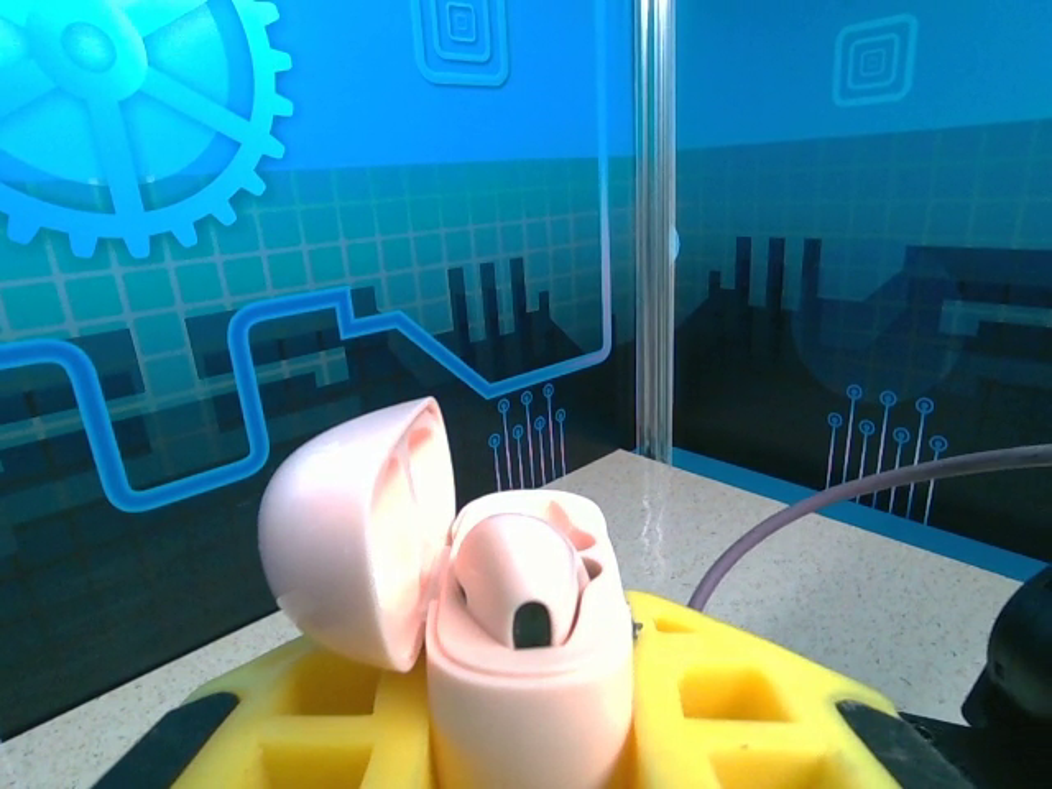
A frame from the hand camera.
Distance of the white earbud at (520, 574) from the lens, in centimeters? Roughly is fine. 6 cm
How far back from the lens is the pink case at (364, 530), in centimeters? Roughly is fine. 6 cm
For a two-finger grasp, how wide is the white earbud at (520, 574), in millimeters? 13 mm
